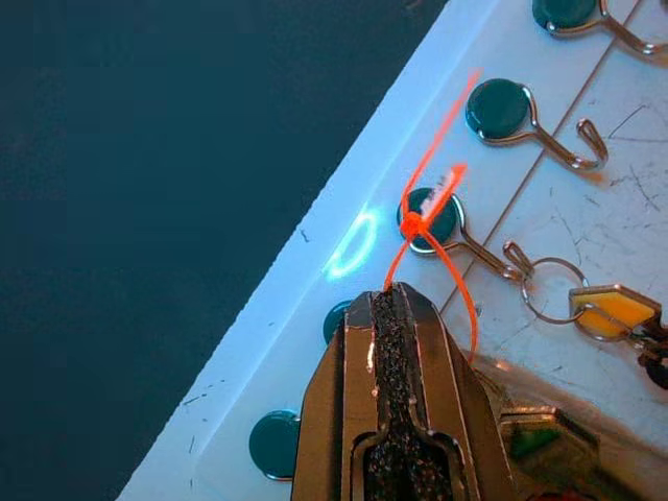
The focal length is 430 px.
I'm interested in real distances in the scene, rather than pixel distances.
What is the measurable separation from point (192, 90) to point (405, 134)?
0.279 feet

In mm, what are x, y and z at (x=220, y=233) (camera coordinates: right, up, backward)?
(-42, 6, -155)

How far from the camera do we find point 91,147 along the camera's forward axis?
0.555 ft

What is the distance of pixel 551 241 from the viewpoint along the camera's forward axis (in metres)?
0.13

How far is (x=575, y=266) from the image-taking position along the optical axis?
0.13 metres

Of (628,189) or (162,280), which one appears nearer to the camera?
(628,189)

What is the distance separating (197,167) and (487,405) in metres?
0.13

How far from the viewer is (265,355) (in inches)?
5.63

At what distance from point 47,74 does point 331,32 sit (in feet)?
0.40

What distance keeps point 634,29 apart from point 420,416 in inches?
5.88

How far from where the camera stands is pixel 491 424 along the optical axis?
0.06 metres

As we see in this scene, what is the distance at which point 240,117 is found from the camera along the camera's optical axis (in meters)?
0.16

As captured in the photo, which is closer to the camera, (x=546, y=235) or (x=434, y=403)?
(x=434, y=403)

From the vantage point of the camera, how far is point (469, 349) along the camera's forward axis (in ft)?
0.43

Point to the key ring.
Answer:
(551,291)

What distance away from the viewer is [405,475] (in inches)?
2.26

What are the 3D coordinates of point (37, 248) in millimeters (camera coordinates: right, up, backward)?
(-118, 0, -167)

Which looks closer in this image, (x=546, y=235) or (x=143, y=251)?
(x=546, y=235)
